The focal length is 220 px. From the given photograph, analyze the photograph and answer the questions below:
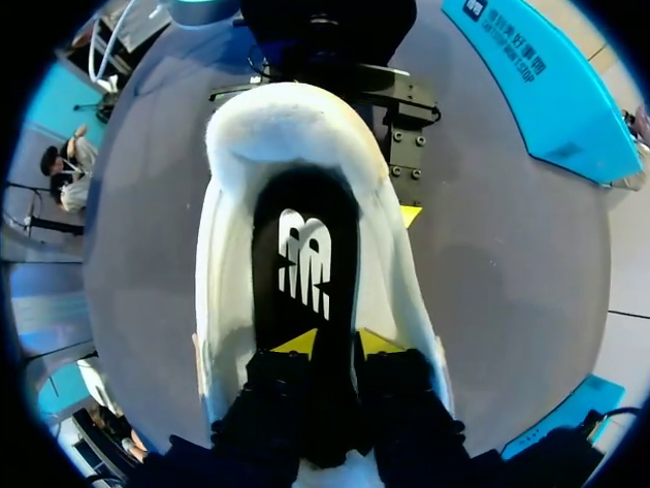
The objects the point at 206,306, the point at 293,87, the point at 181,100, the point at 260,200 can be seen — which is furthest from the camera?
the point at 181,100

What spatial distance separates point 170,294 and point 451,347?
0.835 ft

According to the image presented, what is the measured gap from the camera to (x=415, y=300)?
8.3 centimetres

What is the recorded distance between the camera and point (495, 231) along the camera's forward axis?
5.89 inches

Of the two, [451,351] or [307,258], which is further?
[451,351]

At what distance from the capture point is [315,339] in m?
0.100

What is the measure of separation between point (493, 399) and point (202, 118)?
435mm

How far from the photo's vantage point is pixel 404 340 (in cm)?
9.0

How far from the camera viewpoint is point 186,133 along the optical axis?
0.173 m

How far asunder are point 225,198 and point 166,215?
0.149m

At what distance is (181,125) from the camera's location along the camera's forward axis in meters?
0.175

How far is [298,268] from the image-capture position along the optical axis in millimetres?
116

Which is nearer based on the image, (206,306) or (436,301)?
(206,306)

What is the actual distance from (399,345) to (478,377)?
0.469ft

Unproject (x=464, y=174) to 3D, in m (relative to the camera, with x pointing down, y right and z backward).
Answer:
(-0.062, 0.121, -0.155)

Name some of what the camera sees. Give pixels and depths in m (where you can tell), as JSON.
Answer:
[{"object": "blue box", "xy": [541, 80]}, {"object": "shoe", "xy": [232, 256]}, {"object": "black insole", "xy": [309, 256], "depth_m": 0.116}]

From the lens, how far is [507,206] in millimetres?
150

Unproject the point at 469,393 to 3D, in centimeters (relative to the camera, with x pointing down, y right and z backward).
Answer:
(14.7, 14.0, -13.9)
